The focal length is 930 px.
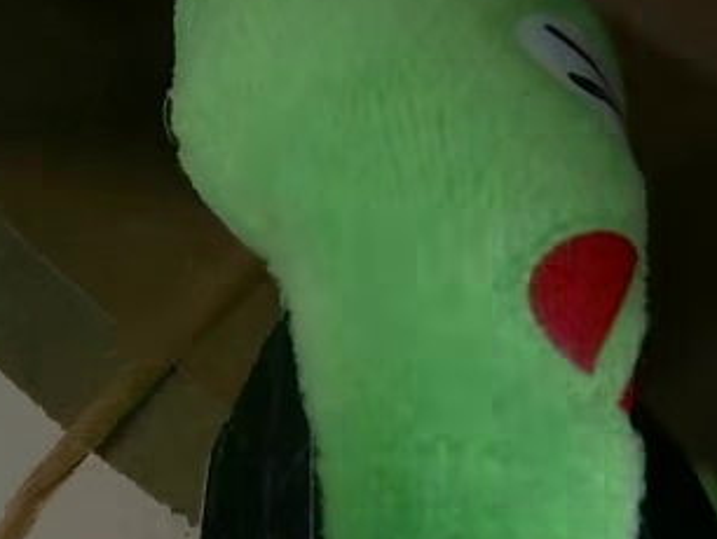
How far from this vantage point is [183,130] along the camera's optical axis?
88 mm

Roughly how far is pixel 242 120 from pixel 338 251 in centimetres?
1.9

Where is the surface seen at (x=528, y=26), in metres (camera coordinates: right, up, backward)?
(0.014, 0.020, -0.077)

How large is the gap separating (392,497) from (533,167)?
0.02 m

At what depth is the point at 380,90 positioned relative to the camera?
0.225 ft

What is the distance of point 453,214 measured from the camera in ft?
0.20

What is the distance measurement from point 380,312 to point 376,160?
0.01 meters

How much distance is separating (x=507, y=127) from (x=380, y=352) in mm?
18

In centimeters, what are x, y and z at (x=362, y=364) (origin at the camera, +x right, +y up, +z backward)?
(0.0, -0.6, -6.1)

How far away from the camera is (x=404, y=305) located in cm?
6.1

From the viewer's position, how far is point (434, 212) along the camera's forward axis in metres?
0.06

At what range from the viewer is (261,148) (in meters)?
0.07

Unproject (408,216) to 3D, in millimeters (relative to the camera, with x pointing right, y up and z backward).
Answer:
(3, 4, -62)

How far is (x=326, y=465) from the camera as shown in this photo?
63 millimetres

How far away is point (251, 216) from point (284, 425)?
0.055 feet

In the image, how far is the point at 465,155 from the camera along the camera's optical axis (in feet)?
0.20

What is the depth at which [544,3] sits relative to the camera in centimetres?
8.3
